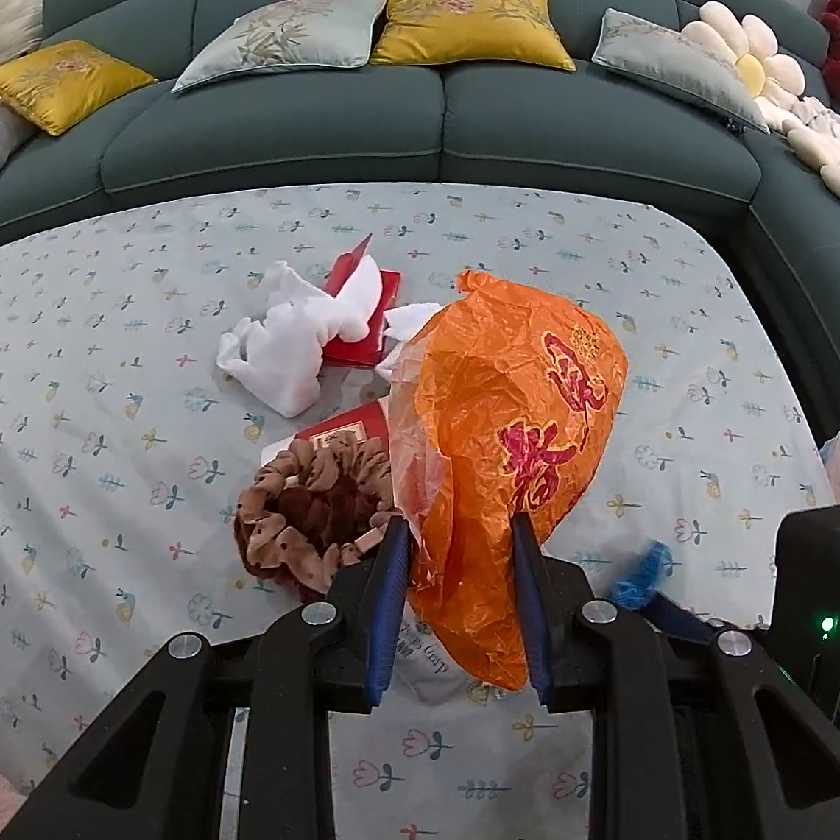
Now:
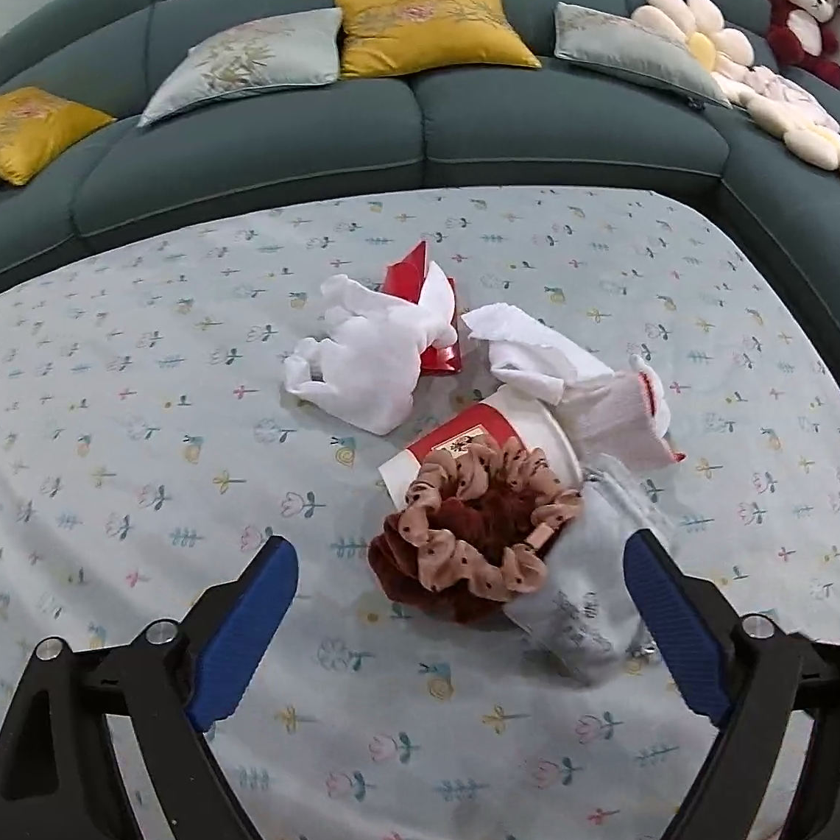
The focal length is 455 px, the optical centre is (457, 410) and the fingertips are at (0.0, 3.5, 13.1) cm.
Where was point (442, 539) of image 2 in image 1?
[269, 521]
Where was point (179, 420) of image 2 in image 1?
[128, 379]
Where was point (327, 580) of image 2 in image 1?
[213, 542]
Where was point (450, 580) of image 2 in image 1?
[273, 562]
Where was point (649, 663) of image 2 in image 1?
[496, 698]
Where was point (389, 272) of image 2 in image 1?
[338, 261]
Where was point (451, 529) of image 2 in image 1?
[287, 514]
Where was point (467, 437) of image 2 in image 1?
[344, 431]
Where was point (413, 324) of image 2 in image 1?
[318, 316]
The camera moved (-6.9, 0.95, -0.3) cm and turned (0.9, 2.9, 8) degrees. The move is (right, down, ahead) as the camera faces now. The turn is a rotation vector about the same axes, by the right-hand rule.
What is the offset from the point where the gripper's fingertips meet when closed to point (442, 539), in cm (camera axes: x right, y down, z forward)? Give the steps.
Same point in image 1: (269, 521)
Lens distortion: too large to triangulate
Depth by eye ≈ 16.2 cm
Right of the camera = (x - centre x) * depth / focal length = (442 - 457) * 16.2 / 455 = -0.5 cm
Down from the camera = (y - centre y) * depth / focal length = (539 - 410) * 16.2 / 455 = 4.6 cm
From the fingertips = (right, down, depth) - fingertips = (-0.5, 4.6, 16.2) - (0.0, 3.5, 13.1) = (-0.5, 1.1, 3.1) cm
If I closed now, would that point be between the fingertips? no
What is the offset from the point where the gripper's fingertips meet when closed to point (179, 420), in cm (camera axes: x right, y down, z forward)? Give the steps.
Same point in image 1: (128, 379)
Lens distortion: too large to triangulate
Depth by eye ≈ 25.4 cm
Right of the camera ≈ -18.0 cm
Down from the camera ≈ 0.6 cm
From the fingertips = (right, down, depth) - fingertips = (-18.0, 0.6, 25.4) - (0.0, 3.5, 13.1) = (-18.0, -2.9, 12.3) cm
If I closed now, would that point be between the fingertips? no
